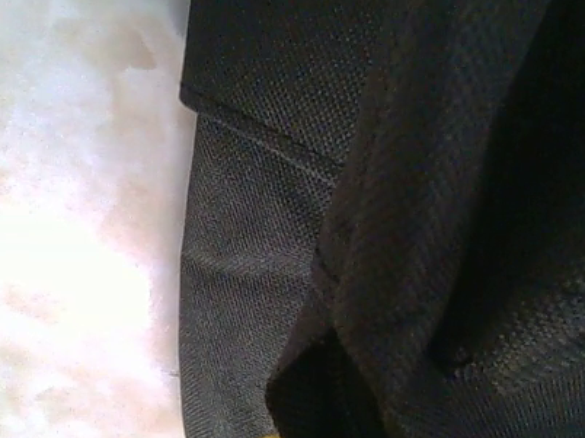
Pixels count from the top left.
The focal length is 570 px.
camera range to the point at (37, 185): 15 cm
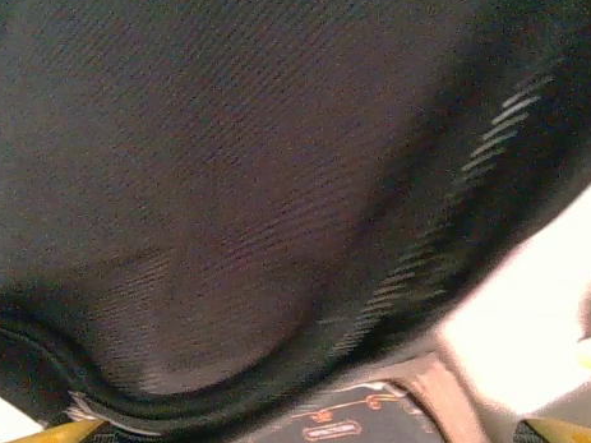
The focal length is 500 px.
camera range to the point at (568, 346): 17 cm
